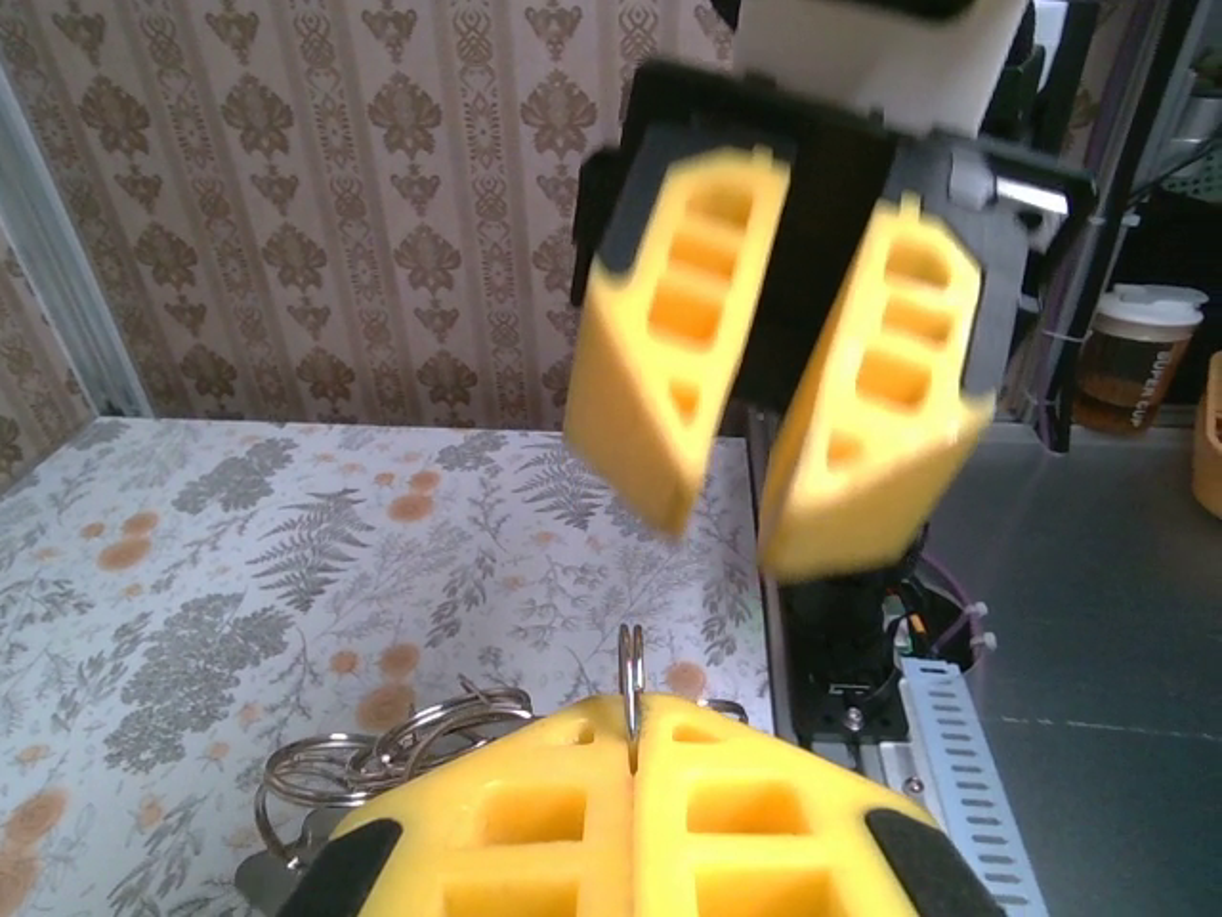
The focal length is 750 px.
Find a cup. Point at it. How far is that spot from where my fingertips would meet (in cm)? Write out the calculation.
Where the fingertips would meet: at (631, 732), depth: about 9.4 cm
Cup: at (1138, 339), depth: about 69.0 cm
Forward = object depth - fingertip depth = 69.0 - 9.4 = 59.6 cm
Right of the fingertips: about 48.7 cm
Down from the fingertips: about -14.7 cm
Distance = sqrt(forward^2 + right^2 + down^2) = sqrt(59.6^2 + 48.7^2 + (-14.7)^2) = 78.4 cm
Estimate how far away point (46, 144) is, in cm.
71.8
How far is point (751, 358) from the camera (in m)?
0.171
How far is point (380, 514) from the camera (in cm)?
66.5
